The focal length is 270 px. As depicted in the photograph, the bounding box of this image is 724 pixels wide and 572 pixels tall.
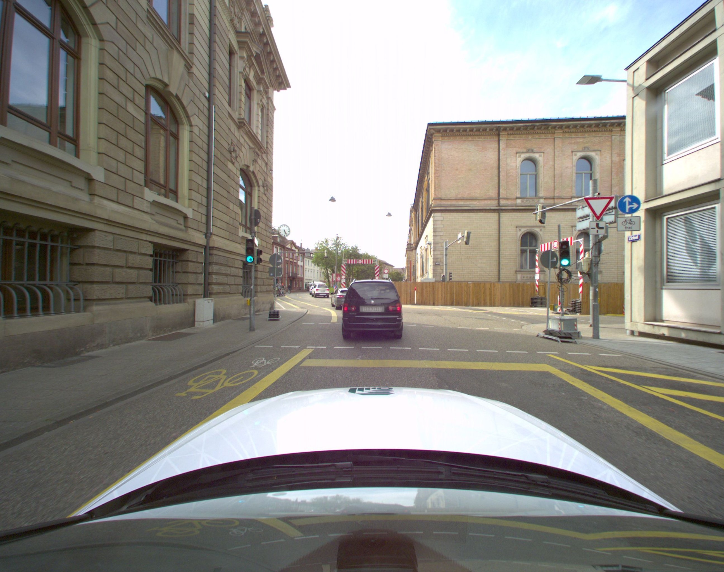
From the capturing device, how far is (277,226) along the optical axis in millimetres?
17953

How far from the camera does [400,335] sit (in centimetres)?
740

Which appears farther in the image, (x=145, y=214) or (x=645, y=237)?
(x=645, y=237)

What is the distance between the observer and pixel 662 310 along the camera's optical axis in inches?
320

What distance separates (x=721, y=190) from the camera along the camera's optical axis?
6550mm

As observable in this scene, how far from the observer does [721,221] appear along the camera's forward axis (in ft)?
21.5

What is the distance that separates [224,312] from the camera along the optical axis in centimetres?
1118

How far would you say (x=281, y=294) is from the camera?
123ft

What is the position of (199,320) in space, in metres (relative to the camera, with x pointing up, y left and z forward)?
(-1.24, 5.89, 9.52)

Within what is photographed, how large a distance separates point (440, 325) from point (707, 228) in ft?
25.4

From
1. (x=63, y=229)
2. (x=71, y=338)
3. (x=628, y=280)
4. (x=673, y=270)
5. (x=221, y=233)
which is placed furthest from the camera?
(x=221, y=233)

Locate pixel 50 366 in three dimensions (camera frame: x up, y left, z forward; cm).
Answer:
(-144, 560, 480)

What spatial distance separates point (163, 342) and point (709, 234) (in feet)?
47.5

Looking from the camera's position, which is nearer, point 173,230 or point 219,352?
point 219,352

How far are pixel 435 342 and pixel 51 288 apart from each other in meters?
8.96

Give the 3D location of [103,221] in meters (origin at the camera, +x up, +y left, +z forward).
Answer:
(1.43, 6.04, 6.21)

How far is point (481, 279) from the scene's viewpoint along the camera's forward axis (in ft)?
91.1

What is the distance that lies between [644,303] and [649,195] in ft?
10.7

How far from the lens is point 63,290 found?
5.92 meters

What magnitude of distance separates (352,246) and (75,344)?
52.9 meters

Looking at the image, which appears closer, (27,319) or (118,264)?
(27,319)

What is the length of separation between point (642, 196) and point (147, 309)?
14.9 m

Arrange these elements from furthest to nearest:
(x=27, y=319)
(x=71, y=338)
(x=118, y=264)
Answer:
(x=118, y=264) > (x=71, y=338) > (x=27, y=319)
